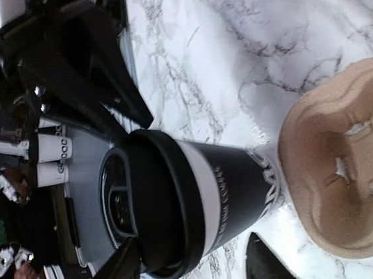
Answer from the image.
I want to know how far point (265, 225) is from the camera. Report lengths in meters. Looking through the camera, point (265, 225) is about 0.19 m away.
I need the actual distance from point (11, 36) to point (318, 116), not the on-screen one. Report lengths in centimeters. The real-world distance between point (11, 36) and point (318, 116) is approximately 18 cm.
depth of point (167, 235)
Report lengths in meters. In camera coordinates, point (167, 235) has a depth of 0.09 m.
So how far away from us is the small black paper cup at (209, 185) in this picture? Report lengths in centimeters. The camera sees the small black paper cup at (209, 185) at a depth of 10 cm.
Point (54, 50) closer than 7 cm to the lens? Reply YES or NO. NO.
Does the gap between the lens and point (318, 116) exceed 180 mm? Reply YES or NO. NO.
